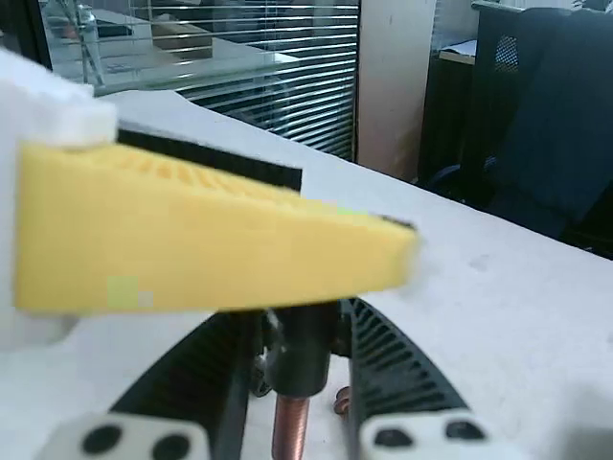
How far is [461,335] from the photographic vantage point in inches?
12.01

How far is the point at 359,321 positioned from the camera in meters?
0.11

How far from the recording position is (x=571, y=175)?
1.515 feet

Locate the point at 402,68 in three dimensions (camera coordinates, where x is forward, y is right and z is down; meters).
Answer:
(1.583, 0.320, -0.591)

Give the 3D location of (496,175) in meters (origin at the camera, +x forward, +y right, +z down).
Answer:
(0.516, 0.216, -0.065)

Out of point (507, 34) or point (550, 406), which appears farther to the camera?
point (507, 34)

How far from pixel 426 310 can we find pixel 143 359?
0.20 metres

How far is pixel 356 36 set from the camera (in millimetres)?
1345

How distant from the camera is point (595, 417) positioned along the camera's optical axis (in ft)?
0.85

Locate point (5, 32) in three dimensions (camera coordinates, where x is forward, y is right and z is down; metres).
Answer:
(0.662, -0.480, -0.307)

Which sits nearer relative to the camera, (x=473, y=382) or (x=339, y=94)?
(x=473, y=382)

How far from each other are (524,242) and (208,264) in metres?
0.42

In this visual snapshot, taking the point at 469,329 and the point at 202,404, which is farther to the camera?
the point at 469,329

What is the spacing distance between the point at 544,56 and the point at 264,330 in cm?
47.9

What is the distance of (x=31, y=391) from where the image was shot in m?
0.23

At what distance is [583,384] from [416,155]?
67.73 inches

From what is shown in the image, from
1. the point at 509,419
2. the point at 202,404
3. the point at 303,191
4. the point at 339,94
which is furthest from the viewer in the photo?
the point at 339,94

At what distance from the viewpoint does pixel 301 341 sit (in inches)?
4.47

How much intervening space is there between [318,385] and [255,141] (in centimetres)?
48.5

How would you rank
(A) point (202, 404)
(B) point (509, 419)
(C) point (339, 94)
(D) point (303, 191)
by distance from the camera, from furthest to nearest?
(C) point (339, 94) > (D) point (303, 191) > (B) point (509, 419) > (A) point (202, 404)

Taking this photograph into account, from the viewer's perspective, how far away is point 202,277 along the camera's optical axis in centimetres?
6.8

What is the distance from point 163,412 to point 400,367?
0.05 meters

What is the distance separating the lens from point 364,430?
0.08 metres
